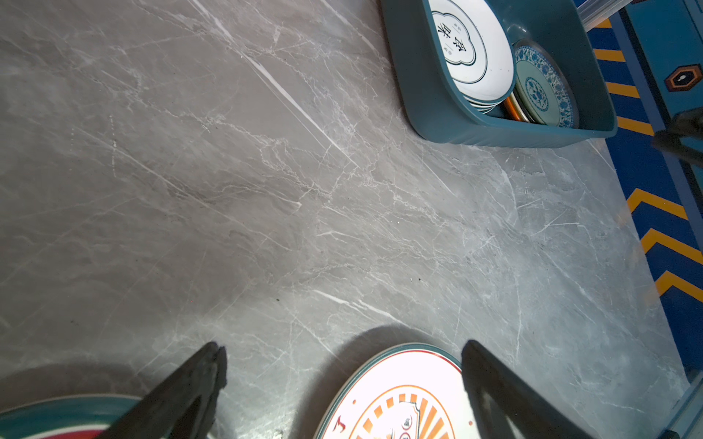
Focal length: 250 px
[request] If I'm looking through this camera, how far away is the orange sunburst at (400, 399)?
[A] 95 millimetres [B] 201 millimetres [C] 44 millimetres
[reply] B
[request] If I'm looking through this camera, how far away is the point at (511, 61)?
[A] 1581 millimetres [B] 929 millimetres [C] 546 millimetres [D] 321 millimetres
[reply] D
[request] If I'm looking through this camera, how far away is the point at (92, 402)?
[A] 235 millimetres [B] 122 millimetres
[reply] B
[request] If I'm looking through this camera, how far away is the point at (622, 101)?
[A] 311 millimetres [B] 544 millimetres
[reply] B
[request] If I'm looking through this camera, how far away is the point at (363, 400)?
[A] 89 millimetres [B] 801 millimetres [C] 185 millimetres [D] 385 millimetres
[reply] C
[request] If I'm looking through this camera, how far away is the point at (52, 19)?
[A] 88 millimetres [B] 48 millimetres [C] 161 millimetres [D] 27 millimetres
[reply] C
